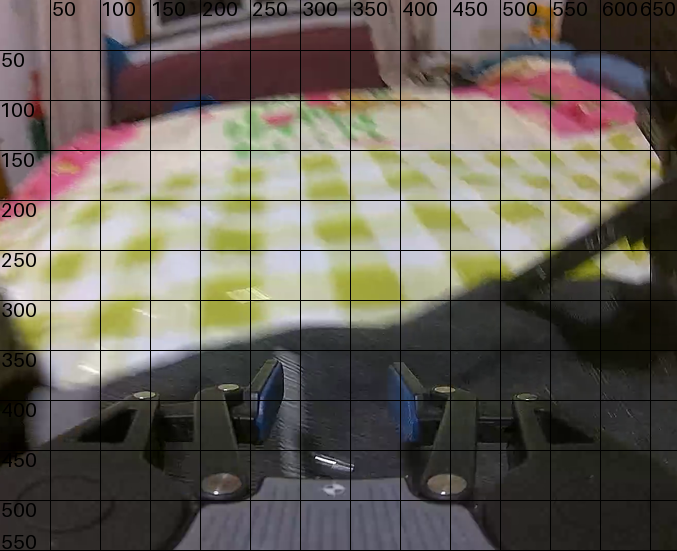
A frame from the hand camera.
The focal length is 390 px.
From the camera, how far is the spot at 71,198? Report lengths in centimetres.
51.9

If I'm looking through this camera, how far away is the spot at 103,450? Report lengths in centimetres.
6.1

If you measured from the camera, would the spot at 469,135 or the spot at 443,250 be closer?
spot at 443,250

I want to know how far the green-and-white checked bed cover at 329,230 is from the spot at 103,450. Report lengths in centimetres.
35.7

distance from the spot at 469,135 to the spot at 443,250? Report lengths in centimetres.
47.5

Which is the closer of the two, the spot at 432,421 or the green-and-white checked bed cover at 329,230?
spot at 432,421

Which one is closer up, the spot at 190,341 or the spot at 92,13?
spot at 190,341

